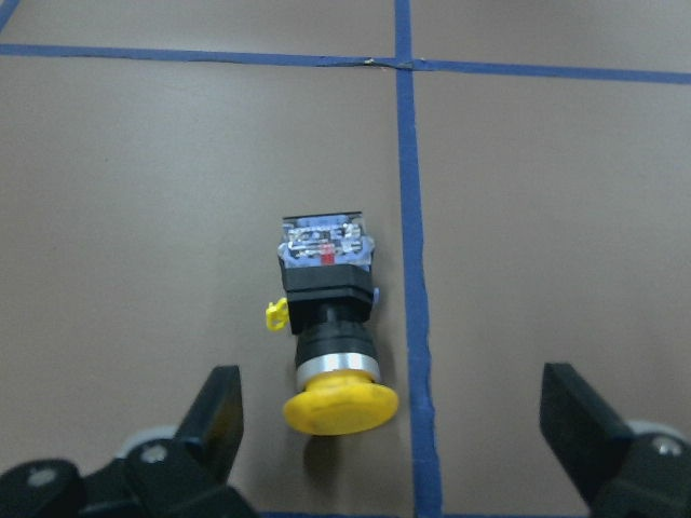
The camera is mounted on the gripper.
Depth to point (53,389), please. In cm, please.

18.9 cm

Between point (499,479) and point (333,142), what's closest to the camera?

point (499,479)

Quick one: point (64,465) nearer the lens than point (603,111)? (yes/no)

yes

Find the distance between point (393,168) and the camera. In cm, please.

25.3 cm

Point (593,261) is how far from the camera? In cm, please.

22.9 cm

